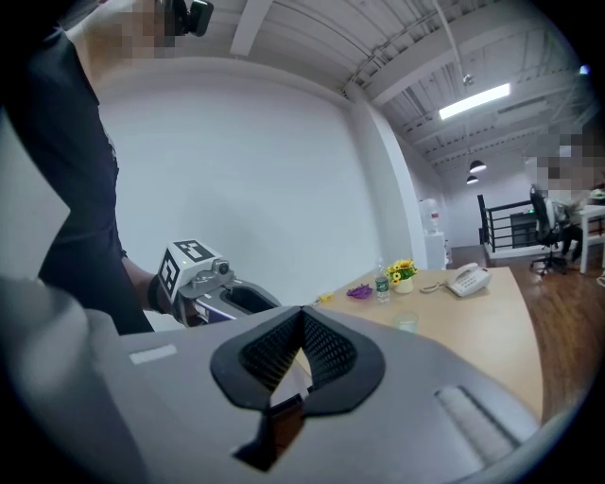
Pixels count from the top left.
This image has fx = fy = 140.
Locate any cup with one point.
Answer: x=408, y=323
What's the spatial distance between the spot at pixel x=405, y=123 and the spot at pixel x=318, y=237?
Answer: Close to 319.3 centimeters.
